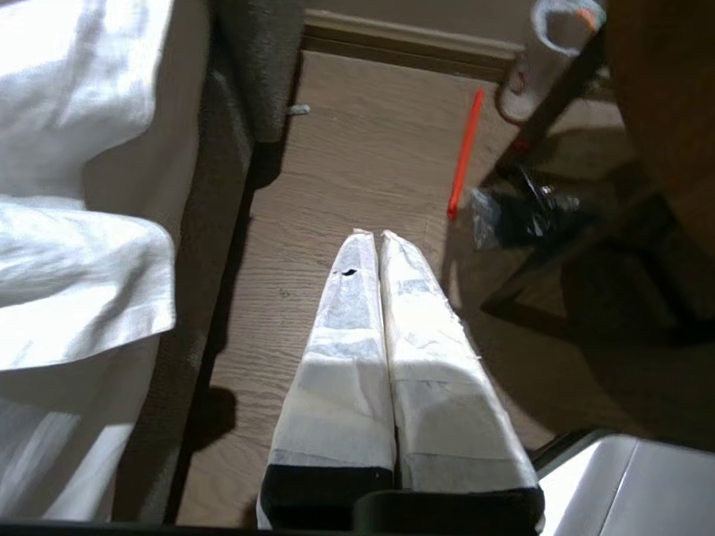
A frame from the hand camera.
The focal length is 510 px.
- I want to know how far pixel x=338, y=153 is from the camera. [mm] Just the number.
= 824
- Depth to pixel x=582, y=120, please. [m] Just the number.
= 0.869
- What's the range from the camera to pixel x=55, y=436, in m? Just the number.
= 0.291
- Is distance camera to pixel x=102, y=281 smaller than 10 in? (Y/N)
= Y
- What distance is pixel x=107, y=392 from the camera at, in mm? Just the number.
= 336
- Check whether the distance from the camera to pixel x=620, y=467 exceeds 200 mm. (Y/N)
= Y
